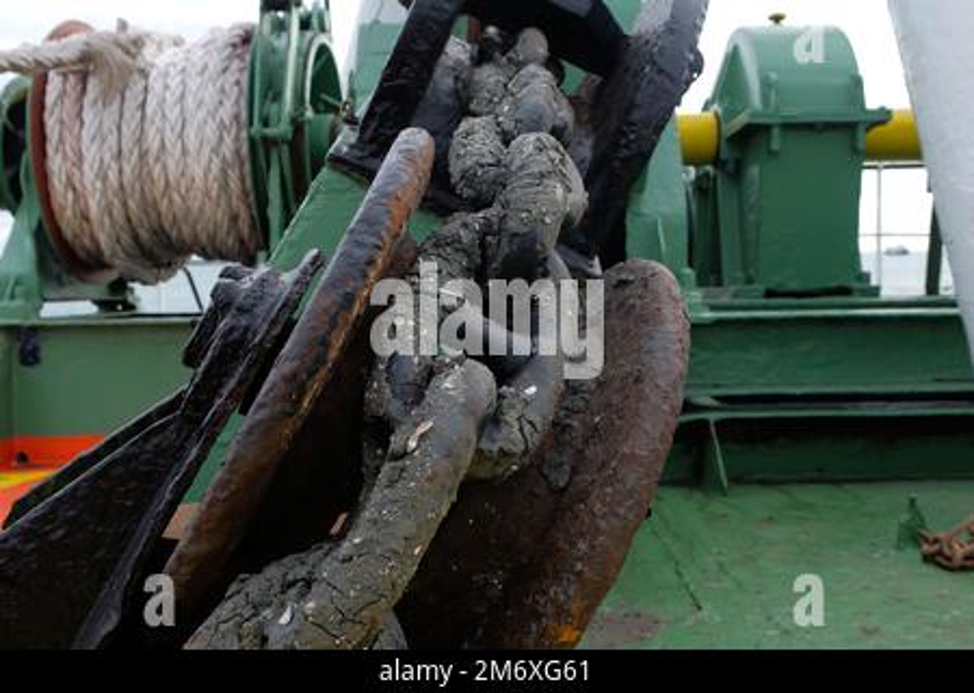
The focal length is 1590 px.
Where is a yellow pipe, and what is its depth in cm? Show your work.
Pixel: (875, 139)
Edge pixels: (680, 137), (918, 139)
Span in pixels = √((918 − 680)² + (139 − 137)²) = 238 px
Physical span ≈ 75.0 cm
Depth = focal length × physical span ÷ span in pixels = 1590 × 75.0 ÷ 238 = 501.1 cm
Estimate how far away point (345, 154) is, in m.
2.36
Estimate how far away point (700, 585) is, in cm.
250.8
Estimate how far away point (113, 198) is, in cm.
411.5
